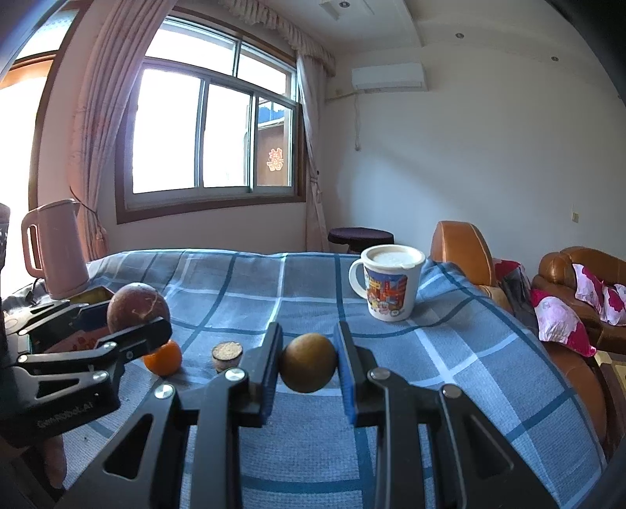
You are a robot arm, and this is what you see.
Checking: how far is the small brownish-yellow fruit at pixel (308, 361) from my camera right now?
3.8 inches
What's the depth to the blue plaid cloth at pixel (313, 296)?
16.3 inches
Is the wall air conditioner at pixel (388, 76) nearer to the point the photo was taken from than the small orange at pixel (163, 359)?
no
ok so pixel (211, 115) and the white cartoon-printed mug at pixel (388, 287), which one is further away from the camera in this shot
pixel (211, 115)
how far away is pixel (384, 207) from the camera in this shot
93.2 inches
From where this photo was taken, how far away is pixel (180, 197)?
54.2 inches
